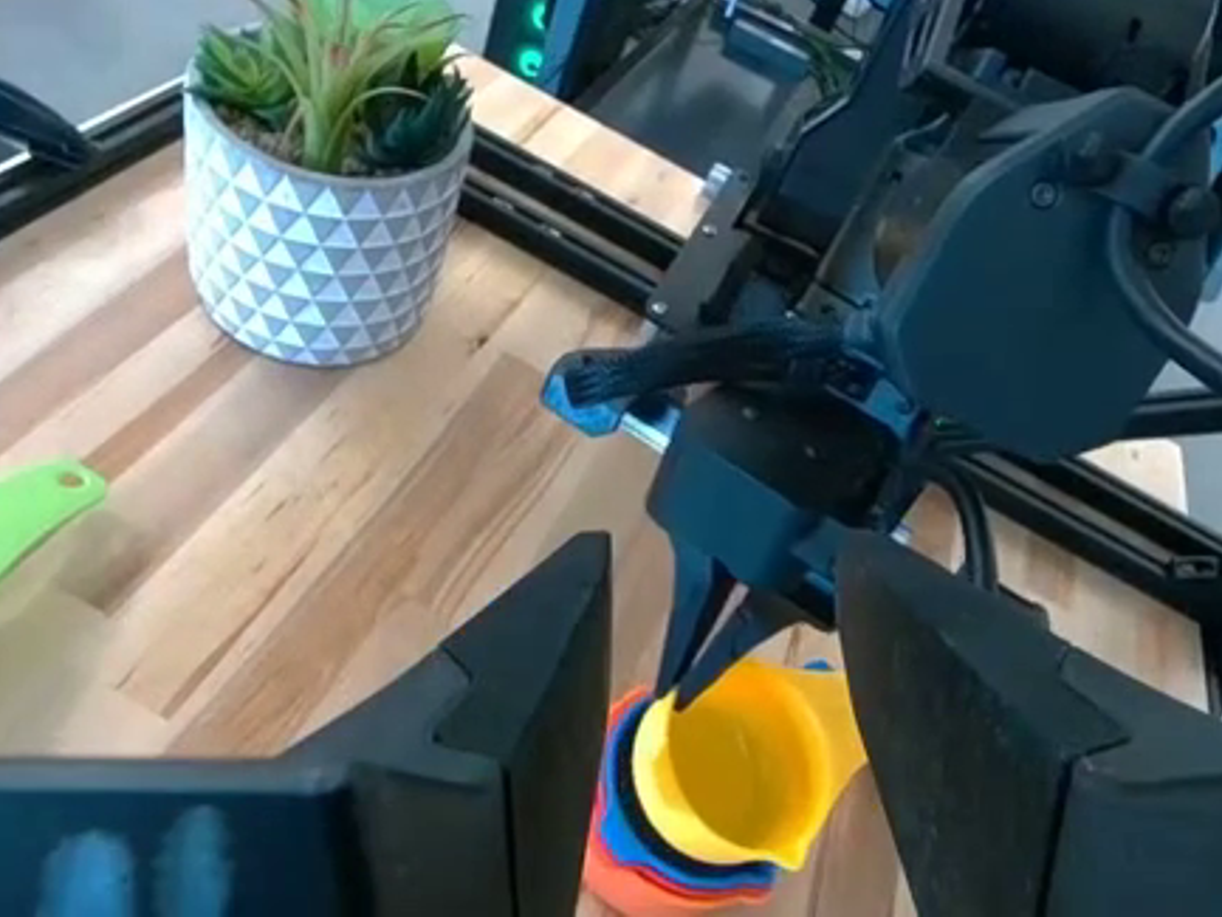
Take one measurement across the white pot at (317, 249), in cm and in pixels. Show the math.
True size ≈ 12.4 cm
Edge pixels: (186, 222), (444, 253)
Size in pixels = √((444 − 186)² + (253 − 222)²) = 260 px
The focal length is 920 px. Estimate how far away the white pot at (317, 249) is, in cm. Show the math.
Depth = focal length × true size ÷ size in pixels = 920 × 12.4 ÷ 260 = 43.9 cm
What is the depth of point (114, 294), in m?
0.473
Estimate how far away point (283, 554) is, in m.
0.417
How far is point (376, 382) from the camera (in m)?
0.498
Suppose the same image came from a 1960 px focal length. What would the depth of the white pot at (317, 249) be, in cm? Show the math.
Depth = focal length × true size ÷ size in pixels = 1960 × 12.4 ÷ 260 = 93.5 cm
